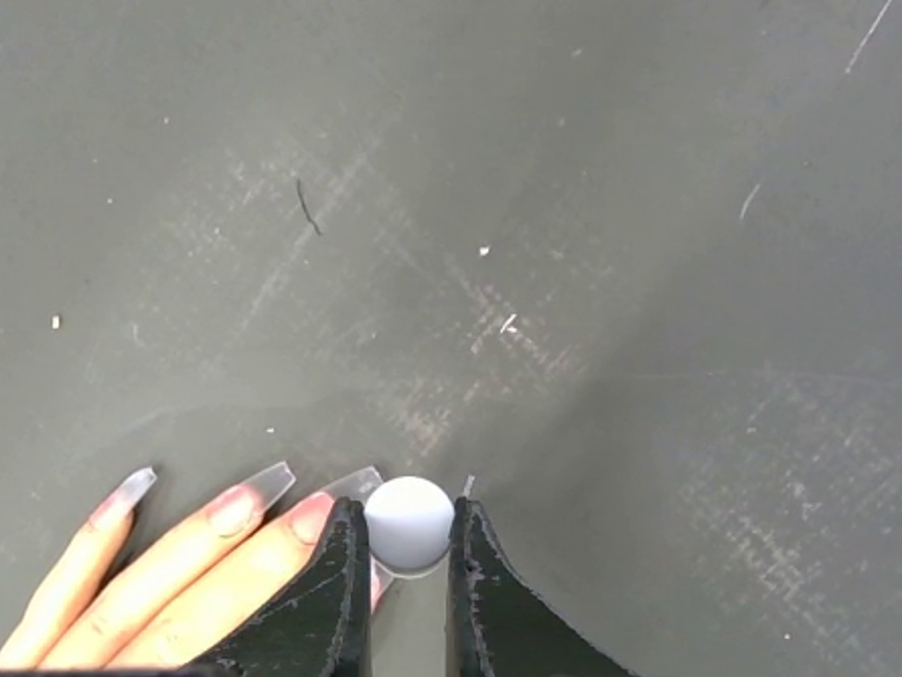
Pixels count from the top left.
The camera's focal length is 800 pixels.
gripper aperture needed for the small white round knob in centimetres?
Answer:
1.4cm
